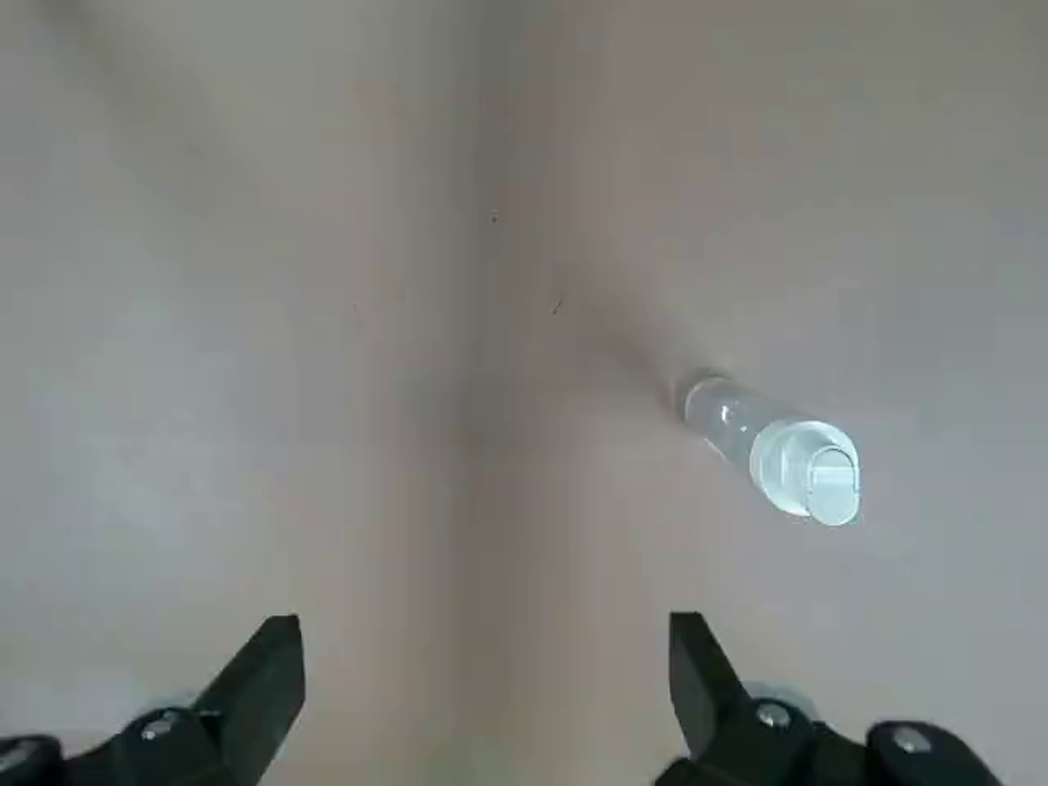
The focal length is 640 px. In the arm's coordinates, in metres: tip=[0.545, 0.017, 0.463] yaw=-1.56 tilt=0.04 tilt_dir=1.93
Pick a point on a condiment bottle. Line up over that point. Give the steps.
Condiment bottle: pixel (785, 449)
Spot straight below the gripper: (538, 390)
Gap right in the image ≈ 0.156 m
Gap up in the image ≈ -0.010 m
Image right, in the arm's axes = (cos(yaw), sin(yaw)) = (cos(-1.56), sin(-1.56)) = (0.011, -1.000)
Image up, in the arm's axes = (-sin(yaw), cos(yaw)) = (1.000, 0.011)
Move = gap right × image right + gap up × image up = 0.156 × (0.011, -1.000) + (-0.010) × (1.000, 0.011) = (-0.008, -0.156) m
Target = tip + move = (0.545, 0.017) + (-0.008, -0.156) = (0.537, -0.139) m
Length of the move = √((-0.008)² + (-0.156)²) = 0.156 m
Already lined up (within 0.02 m)? 0.156 ≥ 0.02, so no
